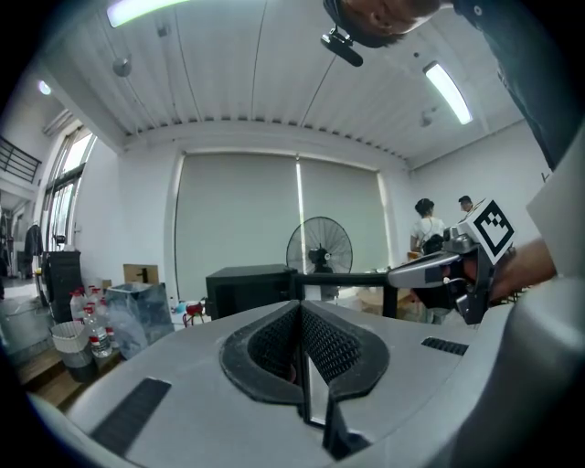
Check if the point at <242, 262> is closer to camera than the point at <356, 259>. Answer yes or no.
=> Yes.
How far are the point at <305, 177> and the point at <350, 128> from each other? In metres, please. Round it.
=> 1.1 metres.
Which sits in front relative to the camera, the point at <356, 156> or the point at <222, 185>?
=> The point at <222, 185>.
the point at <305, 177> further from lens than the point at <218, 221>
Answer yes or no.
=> Yes.
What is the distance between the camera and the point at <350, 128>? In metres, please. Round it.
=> 1.8 metres.
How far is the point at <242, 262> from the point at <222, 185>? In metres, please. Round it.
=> 1.1 metres.
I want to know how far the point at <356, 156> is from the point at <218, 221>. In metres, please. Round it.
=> 2.4 metres.
